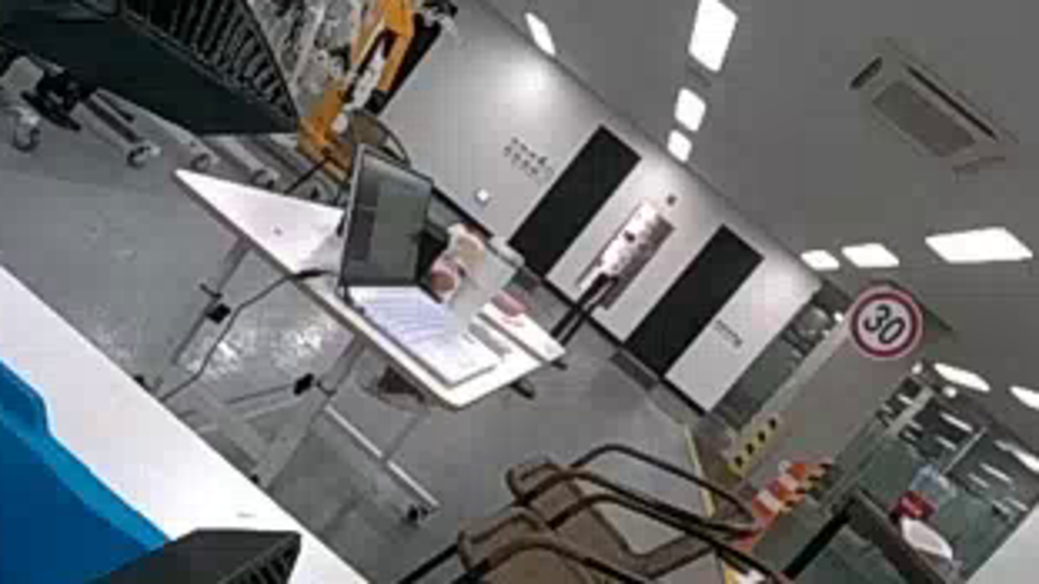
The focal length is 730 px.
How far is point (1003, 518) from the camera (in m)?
9.043
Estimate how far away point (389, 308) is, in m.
1.255
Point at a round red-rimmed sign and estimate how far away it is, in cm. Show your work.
Position in the image: (886, 318)
Opposite edges: (850, 323), (920, 323)
Apparent span = 920 - 850 = 70 px
True span ≈ 44.6 cm
Distance = focal length · true span / apparent span = 730 · 44.6 / 70 = 465.1 cm
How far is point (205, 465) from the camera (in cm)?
46.2
